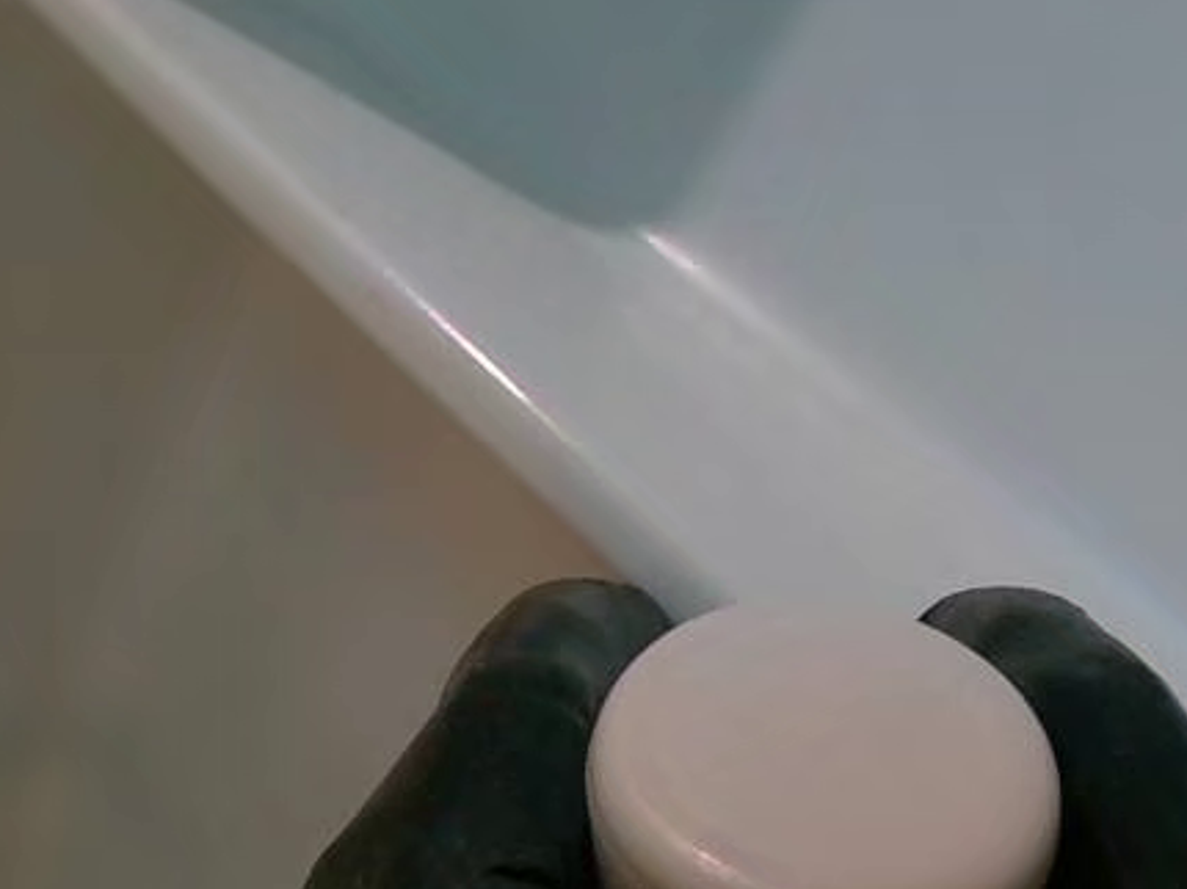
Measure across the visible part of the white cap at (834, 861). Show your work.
Actual size ~ 2.6 cm
Edges: (598, 848), (1044, 874)
Size in pixels = sqrt((1044 - 598)**2 + (874 - 848)**2) = 447 px
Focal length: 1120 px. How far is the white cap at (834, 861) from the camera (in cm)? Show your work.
Depth = focal length * actual size / size in pixels = 1120 * 2.6 / 447 = 6.5 cm
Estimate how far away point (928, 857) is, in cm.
6.2
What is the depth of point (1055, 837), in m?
0.066
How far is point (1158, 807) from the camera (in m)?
0.064
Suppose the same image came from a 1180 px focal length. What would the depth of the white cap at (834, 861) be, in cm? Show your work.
Depth = focal length * actual size / size in pixels = 1180 * 2.6 / 447 = 6.9 cm
